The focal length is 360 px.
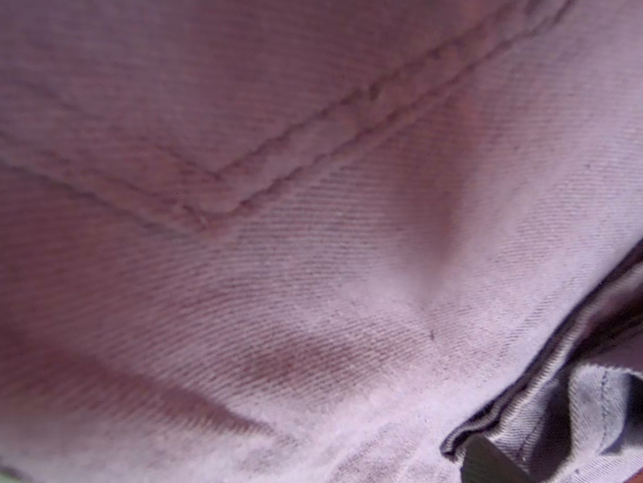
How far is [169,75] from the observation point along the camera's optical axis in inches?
1.94

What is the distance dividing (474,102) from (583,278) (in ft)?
0.325

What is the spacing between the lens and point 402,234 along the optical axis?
8.5cm

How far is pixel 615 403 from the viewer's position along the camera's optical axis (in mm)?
167

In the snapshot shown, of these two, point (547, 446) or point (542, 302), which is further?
point (547, 446)

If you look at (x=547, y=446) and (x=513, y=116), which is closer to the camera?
(x=513, y=116)

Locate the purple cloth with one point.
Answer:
[274, 210]

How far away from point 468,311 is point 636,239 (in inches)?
3.01

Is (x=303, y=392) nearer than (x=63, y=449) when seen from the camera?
No

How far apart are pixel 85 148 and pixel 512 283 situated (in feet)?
0.386

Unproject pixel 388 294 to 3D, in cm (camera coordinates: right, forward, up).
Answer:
(1.6, 9.4, -1.2)

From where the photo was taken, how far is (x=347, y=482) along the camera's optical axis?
140mm

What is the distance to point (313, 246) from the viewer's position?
0.075m

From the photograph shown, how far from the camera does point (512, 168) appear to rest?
0.091m

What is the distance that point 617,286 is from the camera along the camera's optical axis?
0.150 meters

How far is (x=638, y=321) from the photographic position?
16.4cm

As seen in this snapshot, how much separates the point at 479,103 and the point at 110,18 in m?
0.066

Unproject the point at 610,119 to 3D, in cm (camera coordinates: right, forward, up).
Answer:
(6.9, 9.8, 2.8)
